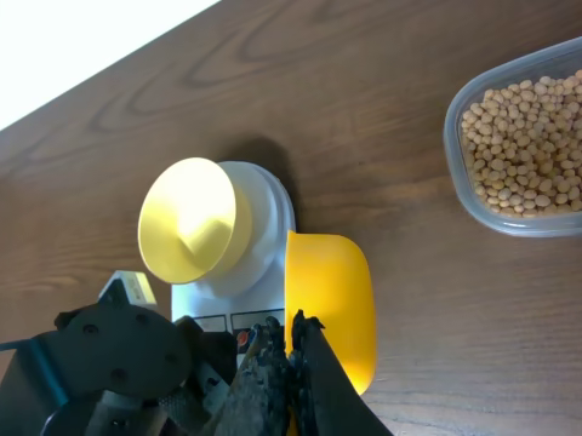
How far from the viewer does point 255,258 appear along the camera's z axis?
366 mm

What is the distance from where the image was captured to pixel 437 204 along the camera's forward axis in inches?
13.39

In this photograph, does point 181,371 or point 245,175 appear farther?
point 245,175

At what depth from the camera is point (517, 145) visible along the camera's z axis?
263 millimetres

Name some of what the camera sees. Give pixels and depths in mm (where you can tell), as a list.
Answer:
- tan beans (566,135): 266 mm
- yellow scoop (330,297)
- white scale (254,247): 364 mm
- pale-yellow bowl (187,221): 408 mm
- clear plastic tub (524,224)

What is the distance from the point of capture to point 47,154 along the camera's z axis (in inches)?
25.91

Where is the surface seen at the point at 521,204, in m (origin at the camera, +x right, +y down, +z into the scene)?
(0.147, -0.009, 0.254)

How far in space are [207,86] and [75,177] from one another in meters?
0.27

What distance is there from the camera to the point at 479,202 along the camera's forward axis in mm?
260

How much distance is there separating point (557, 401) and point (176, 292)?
0.34m

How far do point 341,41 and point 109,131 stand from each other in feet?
1.23

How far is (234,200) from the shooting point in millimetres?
336

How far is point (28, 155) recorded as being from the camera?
69.3 centimetres

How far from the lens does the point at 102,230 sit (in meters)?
0.54

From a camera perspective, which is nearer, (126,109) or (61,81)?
(126,109)

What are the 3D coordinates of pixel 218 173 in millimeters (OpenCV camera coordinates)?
(-66, -40, 355)

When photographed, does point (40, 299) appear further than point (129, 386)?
Yes

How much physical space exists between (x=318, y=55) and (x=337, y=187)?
158mm
